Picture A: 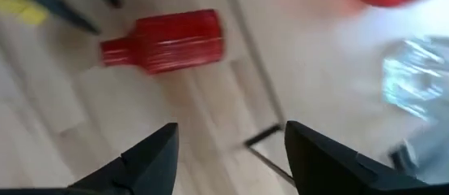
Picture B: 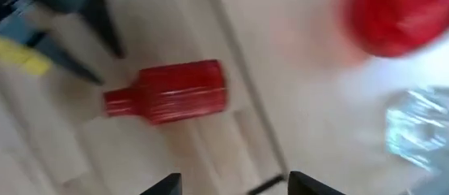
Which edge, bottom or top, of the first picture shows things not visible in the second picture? bottom
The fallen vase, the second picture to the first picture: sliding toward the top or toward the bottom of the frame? toward the top
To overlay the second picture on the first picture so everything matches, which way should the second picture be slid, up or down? up
